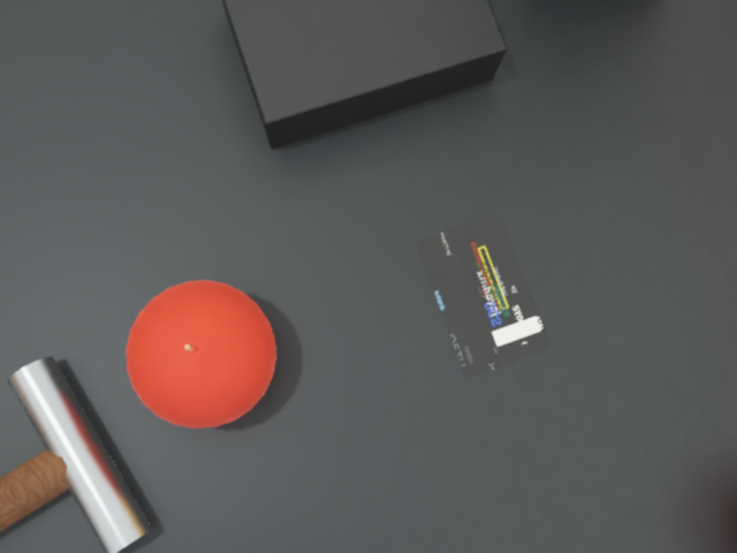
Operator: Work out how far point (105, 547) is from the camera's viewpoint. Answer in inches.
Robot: 17.6 inches
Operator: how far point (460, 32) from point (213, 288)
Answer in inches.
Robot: 7.8 inches
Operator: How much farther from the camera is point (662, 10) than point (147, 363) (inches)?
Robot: 4.5 inches
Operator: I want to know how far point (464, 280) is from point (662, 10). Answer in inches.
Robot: 8.5 inches
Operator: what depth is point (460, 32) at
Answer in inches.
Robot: 18.7 inches
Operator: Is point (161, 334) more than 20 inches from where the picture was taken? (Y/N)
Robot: N
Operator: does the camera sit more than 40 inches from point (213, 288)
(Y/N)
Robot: N
